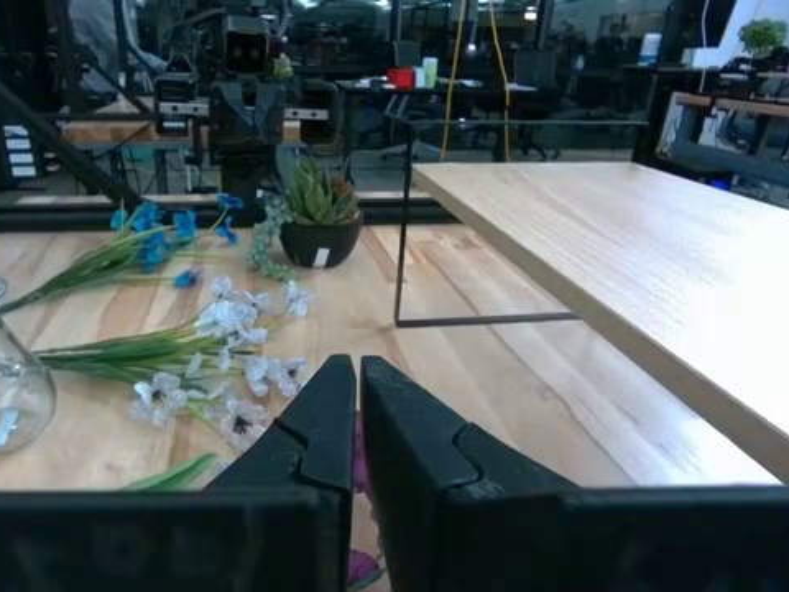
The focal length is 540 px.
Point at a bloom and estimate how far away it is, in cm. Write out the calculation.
Location: (161, 397)
Opposite edges: (149, 419), (168, 373)
Span in pixels = sqrt((168 - 149)**2 + (419 - 373)**2) = 50 px
True span ~ 3.1 cm
Depth = focal length * true span / span in pixels = 540 * 3.1 / 50 = 33.5 cm
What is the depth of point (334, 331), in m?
0.47
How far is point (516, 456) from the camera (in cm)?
6.7
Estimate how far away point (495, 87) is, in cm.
409.2
